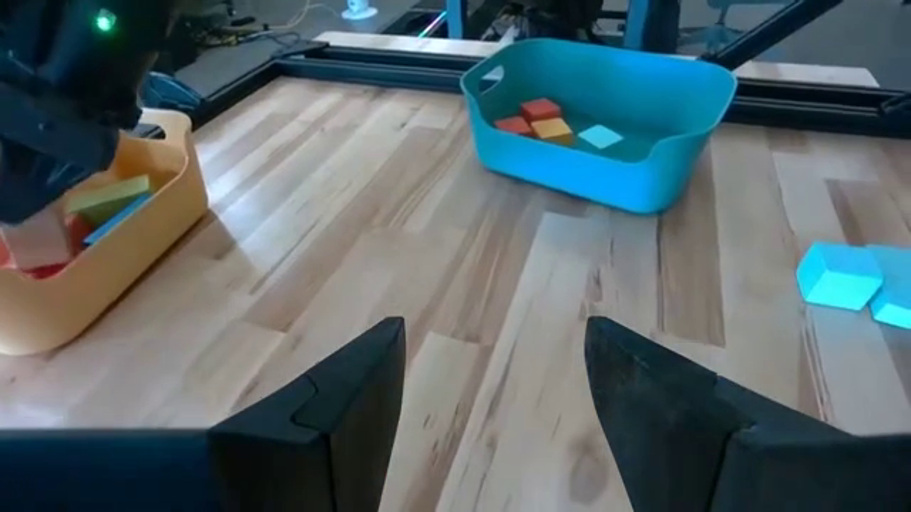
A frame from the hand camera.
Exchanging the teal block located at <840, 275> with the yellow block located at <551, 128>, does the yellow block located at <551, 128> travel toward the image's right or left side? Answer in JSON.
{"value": "right"}

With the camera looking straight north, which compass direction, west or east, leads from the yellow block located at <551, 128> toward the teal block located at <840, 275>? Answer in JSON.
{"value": "east"}

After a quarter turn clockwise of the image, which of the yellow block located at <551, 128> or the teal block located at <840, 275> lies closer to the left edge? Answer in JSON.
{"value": "the teal block"}

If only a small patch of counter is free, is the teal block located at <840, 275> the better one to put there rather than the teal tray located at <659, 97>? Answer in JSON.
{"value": "yes"}

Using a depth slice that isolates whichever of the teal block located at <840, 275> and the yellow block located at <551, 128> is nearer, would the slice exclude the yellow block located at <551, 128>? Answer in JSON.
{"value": "yes"}

